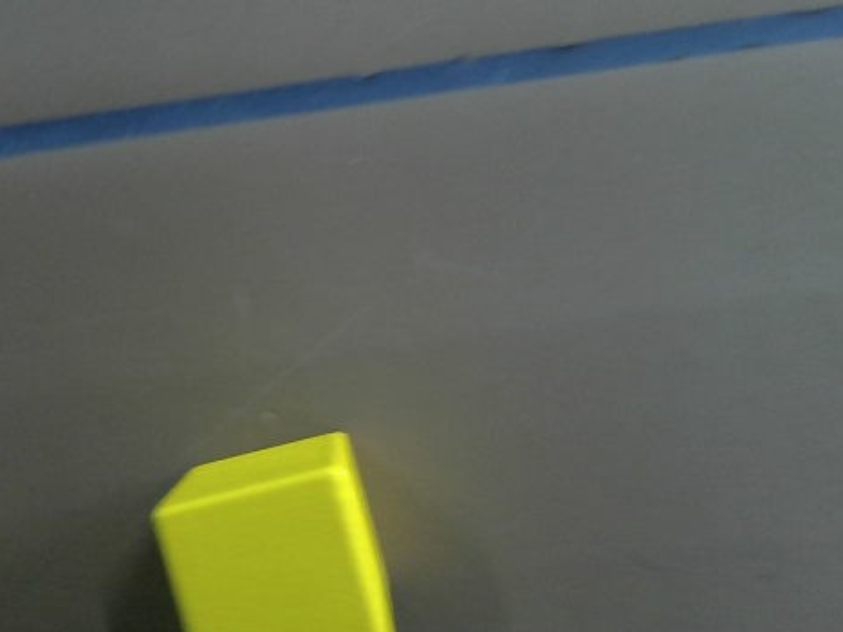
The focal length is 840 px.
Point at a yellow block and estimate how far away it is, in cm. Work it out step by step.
Location: (266, 537)
Edge pixels: (172, 586), (374, 537)
Size in pixels = √((374 − 172)² + (586 − 537)²) = 208 px
Real size ≈ 5.7 cm
Distance from the camera = focal length × real size / size in pixels = 840 × 5.7 / 208 = 23.0 cm
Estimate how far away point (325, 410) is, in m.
0.280
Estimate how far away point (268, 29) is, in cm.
28.1
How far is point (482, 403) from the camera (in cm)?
27.7
